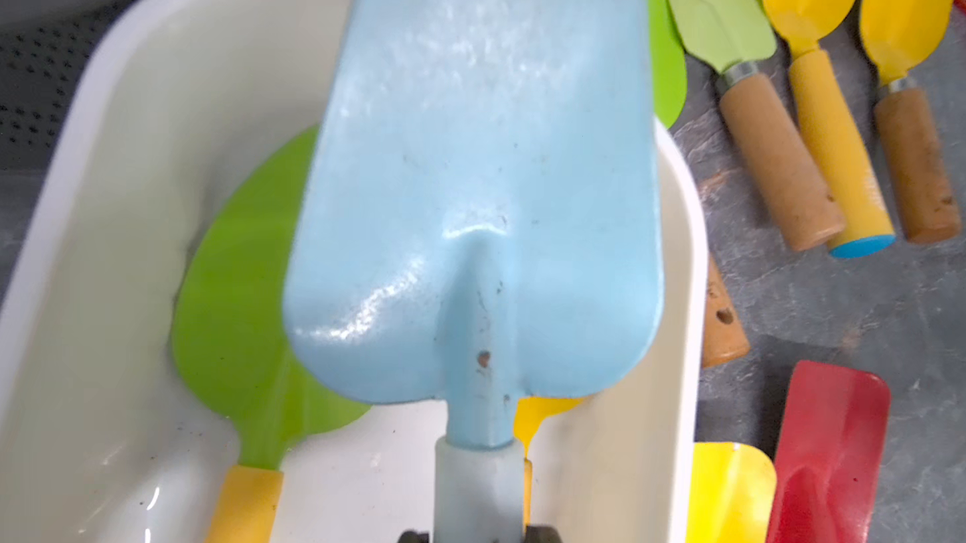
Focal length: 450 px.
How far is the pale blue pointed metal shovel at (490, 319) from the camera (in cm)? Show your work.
True size ≈ 6.8 cm
Edge pixels: (284, 319), (658, 319)
Size in the image = 658 − 284 = 374 px
Depth = focal length × true size ÷ size in the image = 450 × 6.8 ÷ 374 = 8.2 cm
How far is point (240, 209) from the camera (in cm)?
14.4
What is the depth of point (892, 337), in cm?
25.0
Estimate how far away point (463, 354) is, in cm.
7.9
